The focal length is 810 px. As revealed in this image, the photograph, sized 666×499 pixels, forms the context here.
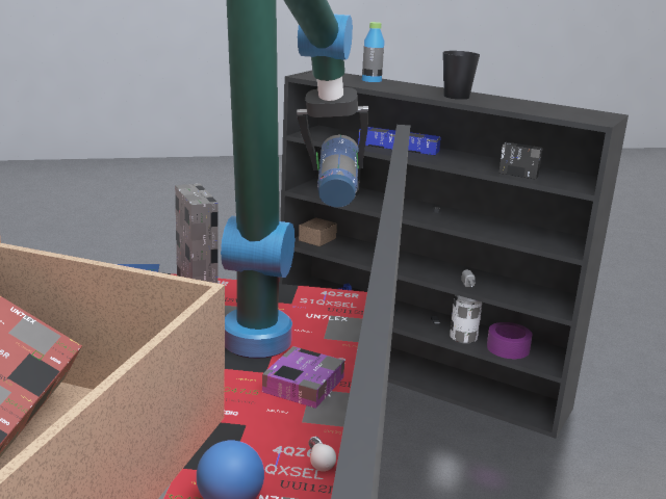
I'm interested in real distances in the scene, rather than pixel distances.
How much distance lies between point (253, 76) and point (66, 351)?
374 mm

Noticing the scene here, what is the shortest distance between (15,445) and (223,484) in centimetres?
26.3

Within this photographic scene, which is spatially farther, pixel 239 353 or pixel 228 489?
pixel 239 353

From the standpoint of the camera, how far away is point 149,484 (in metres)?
0.786

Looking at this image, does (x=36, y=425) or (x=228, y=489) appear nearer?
(x=228, y=489)

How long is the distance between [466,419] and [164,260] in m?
1.334

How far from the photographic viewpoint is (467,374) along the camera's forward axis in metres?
2.256

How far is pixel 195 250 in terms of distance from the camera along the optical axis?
1.153 metres

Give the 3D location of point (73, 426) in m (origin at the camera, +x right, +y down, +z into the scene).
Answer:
(-0.204, 0.139, 0.639)

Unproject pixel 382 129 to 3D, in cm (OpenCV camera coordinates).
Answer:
(12.7, -31.0, 209.9)

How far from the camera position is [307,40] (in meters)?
1.347

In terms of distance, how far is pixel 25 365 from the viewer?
0.862m

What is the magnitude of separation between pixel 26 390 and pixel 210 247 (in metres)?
0.382

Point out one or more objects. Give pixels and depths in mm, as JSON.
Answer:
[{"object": "box", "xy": [303, 376], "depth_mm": 991}, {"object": "bulb", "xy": [322, 454], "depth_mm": 851}, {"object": "ball", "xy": [230, 472], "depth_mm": 767}]

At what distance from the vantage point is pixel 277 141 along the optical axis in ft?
3.241

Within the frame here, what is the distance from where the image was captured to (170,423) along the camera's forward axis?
809mm

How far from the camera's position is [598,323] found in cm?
262.7
